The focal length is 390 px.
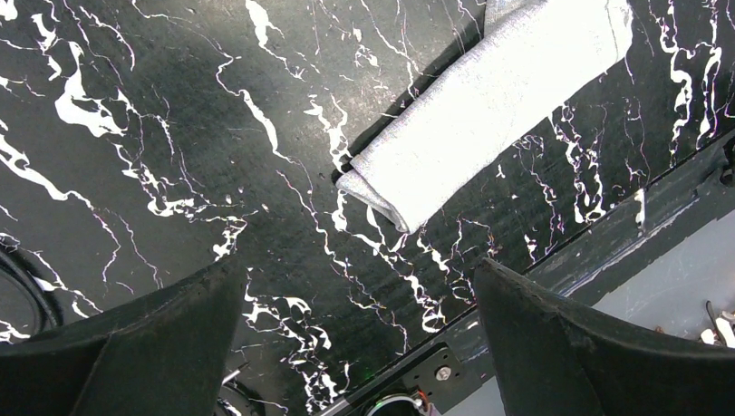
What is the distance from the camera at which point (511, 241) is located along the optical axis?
16.28 inches

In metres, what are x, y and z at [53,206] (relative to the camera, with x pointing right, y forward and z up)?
(-0.214, 0.261, 0.001)

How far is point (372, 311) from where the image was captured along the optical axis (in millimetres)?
389

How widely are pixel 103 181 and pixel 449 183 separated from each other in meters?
0.258

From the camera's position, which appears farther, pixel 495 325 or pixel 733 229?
pixel 733 229

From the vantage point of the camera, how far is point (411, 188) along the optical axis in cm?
31.6

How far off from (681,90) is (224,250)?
1.571 ft

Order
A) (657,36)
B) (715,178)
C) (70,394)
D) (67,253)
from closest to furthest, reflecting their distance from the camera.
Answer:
(70,394), (67,253), (657,36), (715,178)

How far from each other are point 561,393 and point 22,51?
0.310 metres

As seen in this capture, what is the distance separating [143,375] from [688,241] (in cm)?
65.0

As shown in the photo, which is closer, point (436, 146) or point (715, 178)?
point (436, 146)

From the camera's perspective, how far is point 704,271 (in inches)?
22.25

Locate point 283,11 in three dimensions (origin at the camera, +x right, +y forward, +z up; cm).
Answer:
(-5.6, 26.2, 13.1)

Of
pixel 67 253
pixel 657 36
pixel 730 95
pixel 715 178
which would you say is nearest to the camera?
pixel 67 253

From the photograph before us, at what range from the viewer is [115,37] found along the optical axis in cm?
23.7

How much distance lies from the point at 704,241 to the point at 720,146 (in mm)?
143

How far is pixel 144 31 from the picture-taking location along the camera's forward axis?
0.241m

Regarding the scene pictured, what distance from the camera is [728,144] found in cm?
46.9

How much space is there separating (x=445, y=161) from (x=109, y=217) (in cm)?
25.6

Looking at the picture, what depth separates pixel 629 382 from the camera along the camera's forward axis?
0.204ft

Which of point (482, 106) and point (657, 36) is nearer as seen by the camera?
point (482, 106)

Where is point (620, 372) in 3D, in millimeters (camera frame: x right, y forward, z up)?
(42, 64, -27)

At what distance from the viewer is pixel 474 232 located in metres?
0.392
